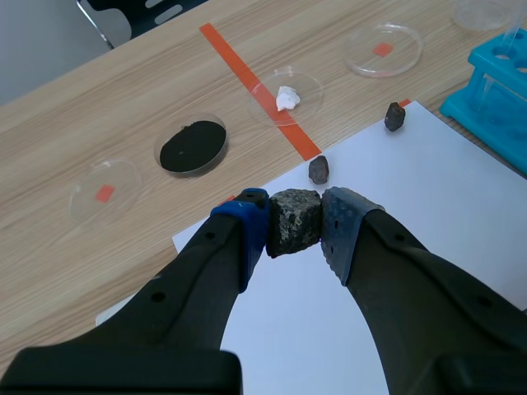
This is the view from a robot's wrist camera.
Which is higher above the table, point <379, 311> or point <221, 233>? point <221, 233>
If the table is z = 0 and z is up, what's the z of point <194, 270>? 7.8 in
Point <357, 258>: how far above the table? 6.2 in
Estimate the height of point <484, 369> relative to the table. 8.3 in
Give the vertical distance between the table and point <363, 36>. 0.0 in
